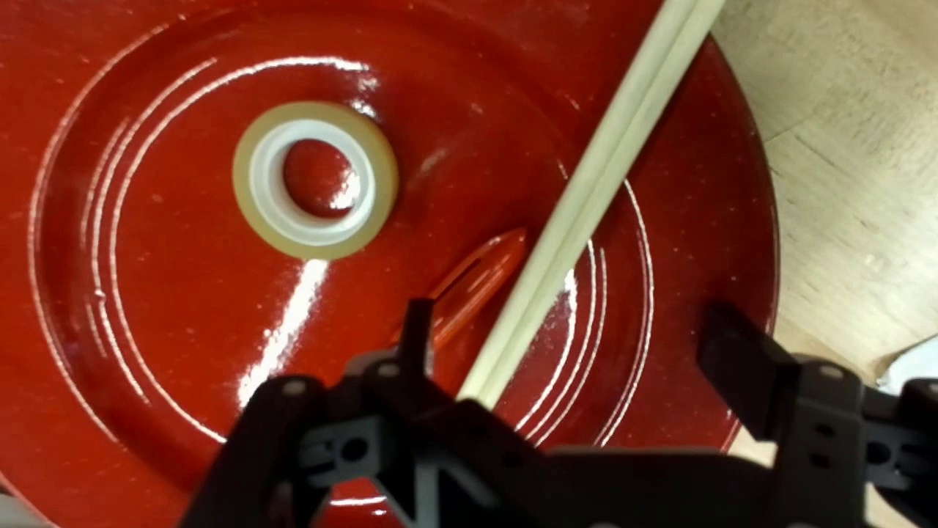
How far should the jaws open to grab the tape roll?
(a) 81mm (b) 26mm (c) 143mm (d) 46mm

d

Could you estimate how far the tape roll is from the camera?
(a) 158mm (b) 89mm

a

